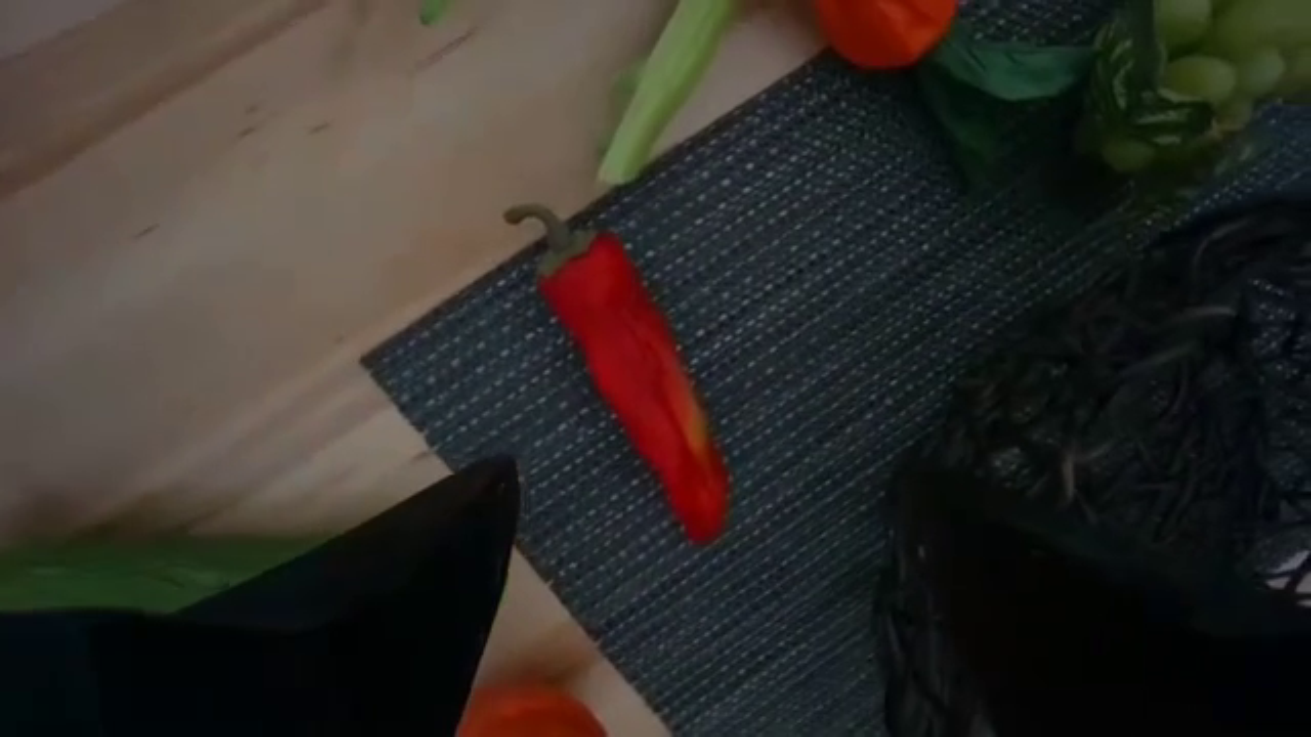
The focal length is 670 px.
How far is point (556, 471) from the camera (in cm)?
25.3
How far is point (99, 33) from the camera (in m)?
0.19
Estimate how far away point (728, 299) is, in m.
0.25
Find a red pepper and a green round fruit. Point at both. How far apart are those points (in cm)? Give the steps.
Red pepper: at (588, 283), depth ≈ 20.7 cm
Green round fruit: at (1199, 78), depth ≈ 20.9 cm
Offset across the image ≈ 20.4 cm
Depth offset = 20.9 - 20.7 = 0.2 cm
Distance = √(offset across the image² + depth offset²) = √(20.4² + 0.2²) = 20.4 cm
